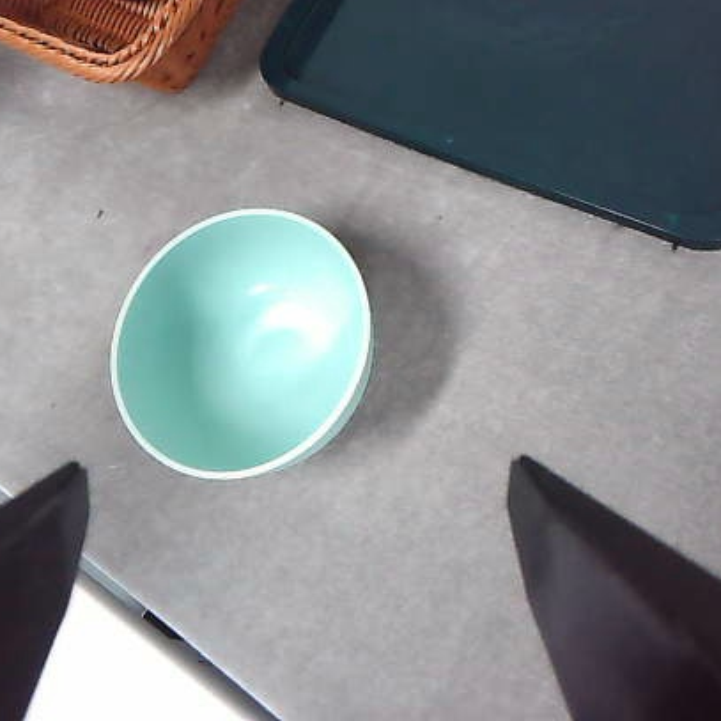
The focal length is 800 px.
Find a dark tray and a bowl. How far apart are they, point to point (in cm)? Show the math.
Dark tray: pixel (627, 57), depth ~ 37.6 cm
Bowl: pixel (241, 344), depth ~ 39.7 cm
Gap in the image plane ~ 22.8 cm
Depth gap = 39.7 - 37.6 = 2.1 cm
Distance = sqrt(gap in the image plane**2 + depth gap**2) = sqrt(22.8**2 + 2.1**2) = 22.9 cm
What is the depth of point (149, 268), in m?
0.38
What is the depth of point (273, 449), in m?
0.36
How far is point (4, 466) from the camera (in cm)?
42.1
